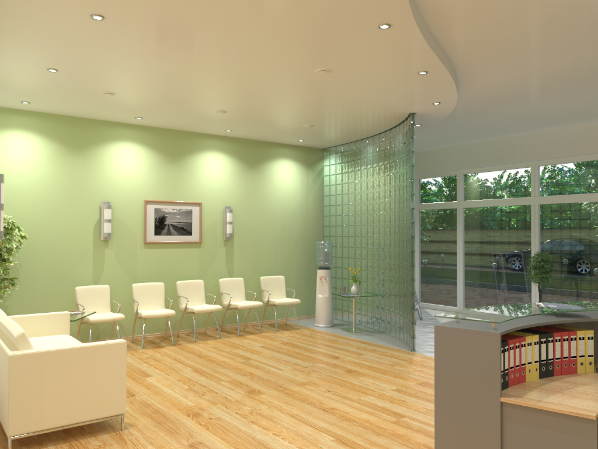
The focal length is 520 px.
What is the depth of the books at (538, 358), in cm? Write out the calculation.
Edge pixels: (529, 328), (544, 377)
Actual span ~ 34.1 cm
Span in pixels = sqrt((544 - 529)**2 + (377 - 328)**2) = 51 px
Distance from the camera = focal length * actual span / span in pixels = 520 * 34.1 / 51 = 347.7 cm
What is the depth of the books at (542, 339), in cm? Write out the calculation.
Edge pixels: (532, 329), (551, 376)
Actual span ~ 34.1 cm
Span in pixels = sqrt((551 - 532)**2 + (376 - 329)**2) = 51 px
Distance from the camera = focal length * actual span / span in pixels = 520 * 34.1 / 51 = 347.7 cm
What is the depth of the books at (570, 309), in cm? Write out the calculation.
Edge pixels: (550, 308), (585, 309)
Actual span ~ 24.1 cm
Span in pixels = sqrt((585 - 550)**2 + (309 - 308)**2) = 35 px
Distance from the camera = focal length * actual span / span in pixels = 520 * 24.1 / 35 = 358.1 cm
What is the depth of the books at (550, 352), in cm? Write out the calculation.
Edge pixels: (544, 327), (560, 375)
Actual span ~ 34.2 cm
Span in pixels = sqrt((560 - 544)**2 + (375 - 327)**2) = 51 px
Distance from the camera = focal length * actual span / span in pixels = 520 * 34.2 / 51 = 348.7 cm
